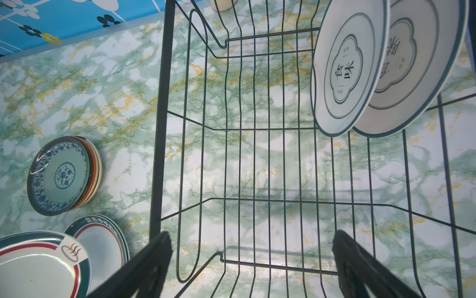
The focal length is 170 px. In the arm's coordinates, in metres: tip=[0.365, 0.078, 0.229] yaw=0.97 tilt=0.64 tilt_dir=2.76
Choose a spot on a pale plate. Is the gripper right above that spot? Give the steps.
Pale plate: pixel (429, 23)
Going straight down, the gripper lands at: (266, 195)
Gap right in the image ≈ 0.162 m
Gap up in the image ≈ 0.170 m
Image right, in the arm's axes = (cos(yaw), sin(yaw)) = (cos(0.97), sin(0.97)) = (0.565, 0.825)
Image up, in the arm's axes = (-sin(yaw), cos(yaw)) = (-0.825, 0.565)
Move = gap right × image right + gap up × image up = 0.162 × (0.565, 0.825) + 0.170 × (-0.825, 0.565) = (-0.049, 0.230) m
Goal = tip + move = (0.365, 0.078) + (-0.049, 0.230) = (0.316, 0.308) m
Distance to move = √((-0.049)² + 0.230²) = 0.235 m
Lined up (within 0.02 m)? 0.235 ≥ 0.02, so no
